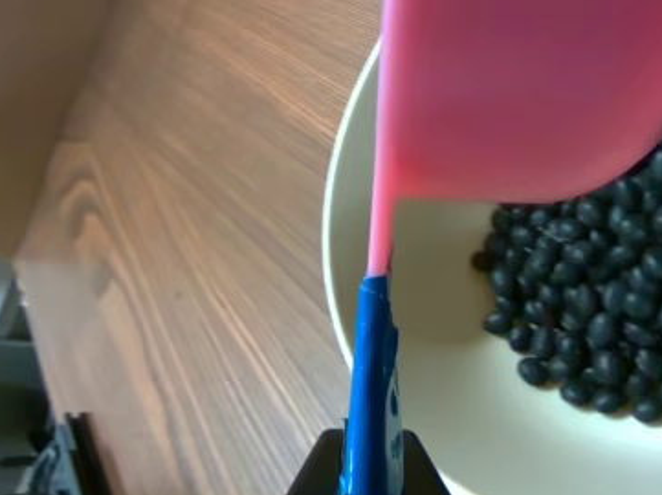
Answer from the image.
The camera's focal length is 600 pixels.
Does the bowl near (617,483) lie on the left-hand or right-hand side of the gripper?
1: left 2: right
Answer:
2
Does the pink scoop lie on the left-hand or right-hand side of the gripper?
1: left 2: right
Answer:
2
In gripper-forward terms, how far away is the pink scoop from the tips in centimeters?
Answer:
1.1 centimetres
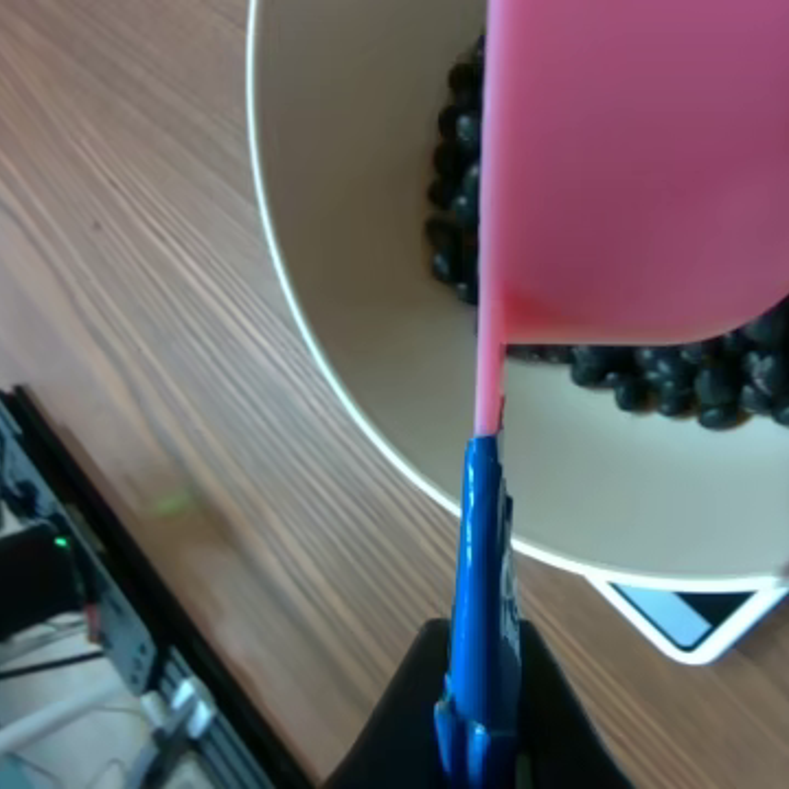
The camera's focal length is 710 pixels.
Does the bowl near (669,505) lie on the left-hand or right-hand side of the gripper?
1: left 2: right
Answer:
2
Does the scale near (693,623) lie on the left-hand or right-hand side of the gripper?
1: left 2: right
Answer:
2
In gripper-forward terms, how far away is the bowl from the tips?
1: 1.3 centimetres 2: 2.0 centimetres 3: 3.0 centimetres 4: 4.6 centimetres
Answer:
4
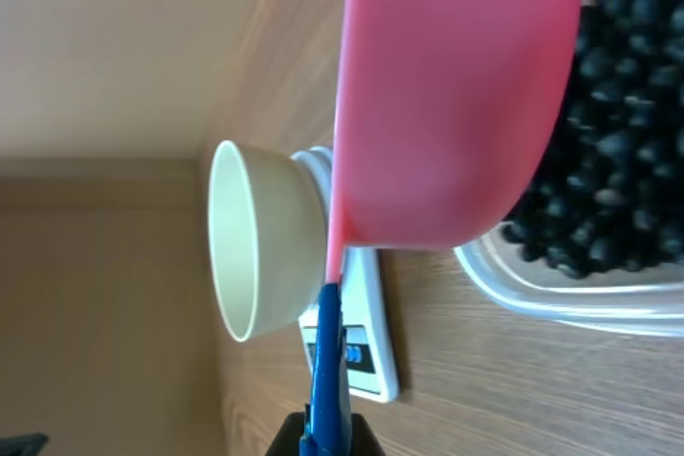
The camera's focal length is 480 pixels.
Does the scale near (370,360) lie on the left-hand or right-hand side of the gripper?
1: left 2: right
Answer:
2
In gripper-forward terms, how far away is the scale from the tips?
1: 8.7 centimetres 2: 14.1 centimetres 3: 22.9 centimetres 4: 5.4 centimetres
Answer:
3
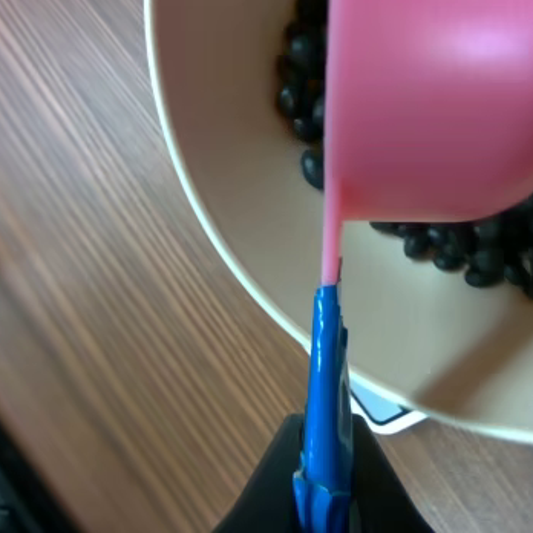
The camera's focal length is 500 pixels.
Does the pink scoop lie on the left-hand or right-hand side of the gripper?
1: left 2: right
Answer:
2
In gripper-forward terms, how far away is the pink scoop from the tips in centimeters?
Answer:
1.1 centimetres
